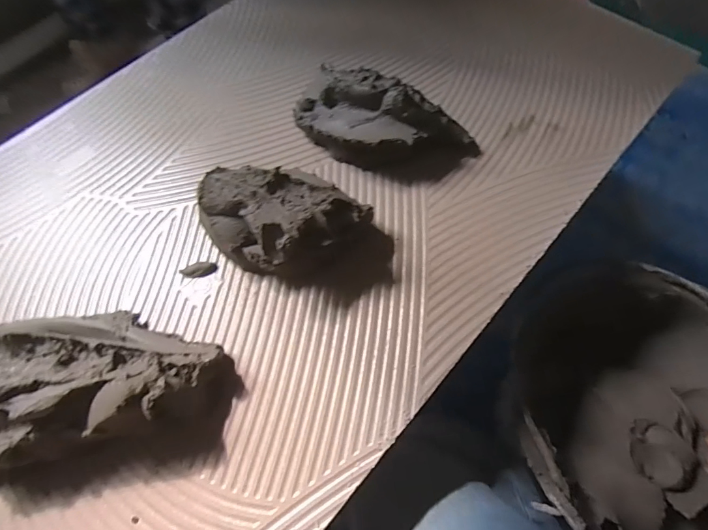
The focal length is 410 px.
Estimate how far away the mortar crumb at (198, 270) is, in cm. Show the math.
Edge pixels: (179, 271), (218, 268)
Physical size ≈ 3.7 cm
Apparent size = √((218 − 179)² + (271 − 268)²) = 39 px
Depth = focal length × physical size ÷ apparent size = 410 × 3.7 ÷ 39 = 38.9 cm
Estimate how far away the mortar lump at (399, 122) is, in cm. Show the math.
Edge pixels: (319, 68), (480, 155)
Physical size ≈ 18.6 cm
Apparent size = √((480 − 319)² + (155 − 68)²) = 183 px
Depth = focal length × physical size ÷ apparent size = 410 × 18.6 ÷ 183 = 41.7 cm
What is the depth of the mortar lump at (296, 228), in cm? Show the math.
Edge pixels: (197, 205), (373, 218)
Physical size ≈ 15.6 cm
Apparent size = √((373 − 197)² + (218 − 205)²) = 176 px
Depth = focal length × physical size ÷ apparent size = 410 × 15.6 ÷ 176 = 36.3 cm
